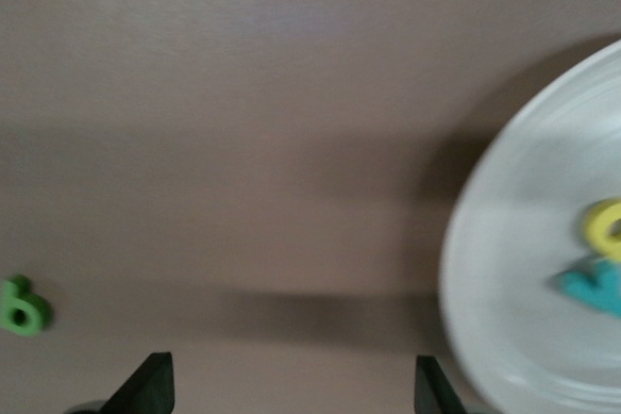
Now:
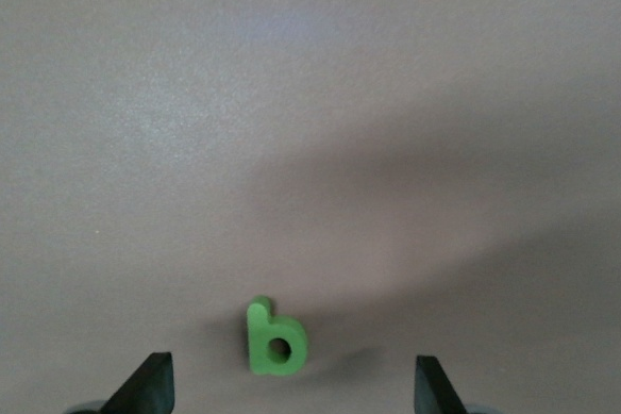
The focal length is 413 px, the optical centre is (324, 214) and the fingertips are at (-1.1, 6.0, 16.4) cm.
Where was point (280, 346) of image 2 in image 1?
[19, 314]
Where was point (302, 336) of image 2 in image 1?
[37, 314]
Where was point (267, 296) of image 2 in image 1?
[26, 277]
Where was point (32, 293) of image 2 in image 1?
out of view
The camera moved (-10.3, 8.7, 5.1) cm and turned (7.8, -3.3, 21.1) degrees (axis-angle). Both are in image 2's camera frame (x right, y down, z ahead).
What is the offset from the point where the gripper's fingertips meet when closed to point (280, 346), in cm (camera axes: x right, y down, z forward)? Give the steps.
Match in image 1: (19, 314)
Lens distortion: small
With the camera's turn undone = (19, 314) rotated by (-7.8, 3.3, -21.1) degrees = (104, 473)
Parallax in x = 104 − 280 = -176 px
Pixels from centre = 104 − 324 = -220 px
Depth = (focal length × move right − pixels from centre × move ahead) ÷ parallax = (413 × (-10.3) − (-220) × 5.1) ÷ (-176) = (-4253.9 − (-1122)) ÷ (-176) = -3131.9 ÷ (-176) = 17.8 cm
Right of the camera = (x − centre x) × depth ÷ focal length = (280 − 324) × 17.8 ÷ 413 = -1.9 cm
Down from the camera = (y − centre y) × depth ÷ focal length = (346 − 214) × 17.8 ÷ 413 = 5.7 cm
Offset = (right, down, depth) − fingertips = (-1.9, 5.7, 17.8) − (-1.1, 6.0, 16.4) = (-0.8, -0.3, 1.4) cm
Between the fingers? maybe
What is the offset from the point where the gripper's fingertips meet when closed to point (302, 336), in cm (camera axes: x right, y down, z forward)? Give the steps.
Match in image 1: (37, 314)
Lens distortion: small
With the camera's turn undone = (37, 314) rotated by (-7.8, 3.3, -21.1) degrees = (121, 467)
Parallax in x = 121 − 302 = -181 px
Pixels from centre = 121 − 324 = -203 px
Depth = (focal length × move right − pixels from centre × move ahead) ÷ parallax = (413 × (-10.3) − (-203) × 5.1) ÷ (-181) = (-4253.9 − (-1035.3)) ÷ (-181) = -3218.6 ÷ (-181) = 17.8 cm
Right of the camera = (x − centre x) × depth ÷ focal length = (302 − 324) × 17.8 ÷ 413 = -0.9 cm
Down from the camera = (y − centre y) × depth ÷ focal length = (336 − 214) × 17.8 ÷ 413 = 5.3 cm
Offset = (right, down, depth) − fingertips = (-0.9, 5.3, 17.8) − (-1.1, 6.0, 16.4) = (0.2, -0.7, 1.4) cm
Between the fingers? maybe
